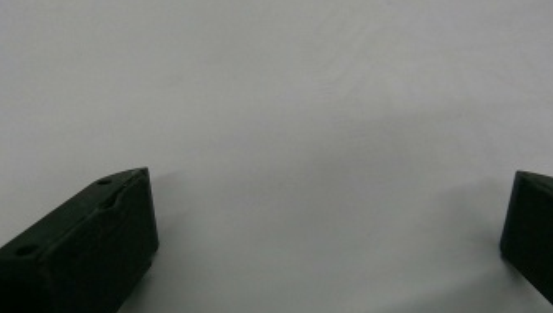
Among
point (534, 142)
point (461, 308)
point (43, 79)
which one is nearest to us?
point (461, 308)

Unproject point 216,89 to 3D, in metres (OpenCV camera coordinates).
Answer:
(-0.021, -0.024, 0.129)

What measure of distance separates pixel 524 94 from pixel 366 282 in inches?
3.44

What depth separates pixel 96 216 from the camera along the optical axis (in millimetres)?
67

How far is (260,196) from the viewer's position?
11.0 centimetres

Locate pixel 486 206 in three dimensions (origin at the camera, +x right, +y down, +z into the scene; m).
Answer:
(0.063, 0.015, 0.104)

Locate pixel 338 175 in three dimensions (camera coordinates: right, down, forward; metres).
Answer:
(0.019, 0.006, 0.112)

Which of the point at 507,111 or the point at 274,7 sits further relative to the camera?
the point at 274,7

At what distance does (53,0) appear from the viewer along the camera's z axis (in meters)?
0.155

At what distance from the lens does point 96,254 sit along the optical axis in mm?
67

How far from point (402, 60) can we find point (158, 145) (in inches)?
3.62

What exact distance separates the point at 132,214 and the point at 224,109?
0.056 m

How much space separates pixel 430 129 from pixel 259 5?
0.276ft

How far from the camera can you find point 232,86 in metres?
0.129

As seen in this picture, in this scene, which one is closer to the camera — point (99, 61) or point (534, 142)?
point (534, 142)

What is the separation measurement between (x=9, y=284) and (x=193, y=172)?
0.206ft

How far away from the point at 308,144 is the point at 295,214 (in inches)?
0.96

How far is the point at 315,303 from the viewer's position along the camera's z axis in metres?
0.095

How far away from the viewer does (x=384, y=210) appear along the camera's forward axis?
10.6 cm

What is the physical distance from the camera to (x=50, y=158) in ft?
0.393

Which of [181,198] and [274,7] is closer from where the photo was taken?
[181,198]

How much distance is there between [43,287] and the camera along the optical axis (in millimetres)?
55

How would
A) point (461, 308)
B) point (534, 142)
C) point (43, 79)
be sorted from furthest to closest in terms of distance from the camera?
point (43, 79) > point (534, 142) > point (461, 308)
